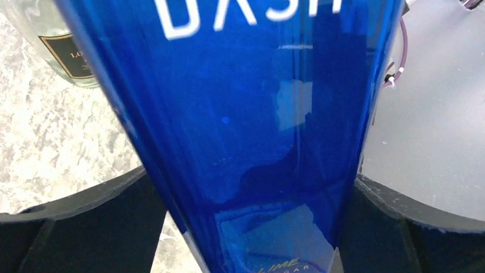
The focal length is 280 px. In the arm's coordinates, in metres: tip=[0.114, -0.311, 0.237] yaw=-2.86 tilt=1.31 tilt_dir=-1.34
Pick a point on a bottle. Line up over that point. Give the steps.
Bottle: at (22, 0)
Going straight down, the gripper lands at: (249, 160)
Offset right in the image ≈ -0.192 m
Offset up in the image ≈ 0.152 m
Image right, in the arm's axes = (cos(yaw), sin(yaw)) = (cos(-2.86), sin(-2.86)) = (-0.961, -0.278)
Image up, in the arm's axes = (-sin(yaw), cos(yaw)) = (0.278, -0.961)
Move = offset right × image right + offset up × image up = -0.192 × (-0.961, -0.278) + 0.152 × (0.278, -0.961) = (0.227, -0.093) m
Goal = tip + move = (0.114, -0.311) + (0.227, -0.093) = (0.341, -0.404) m
Length of the move = √(0.227² + (-0.093)²) = 0.245 m
Lined up already (within 0.02 m)? 0.245 ≥ 0.02, so no
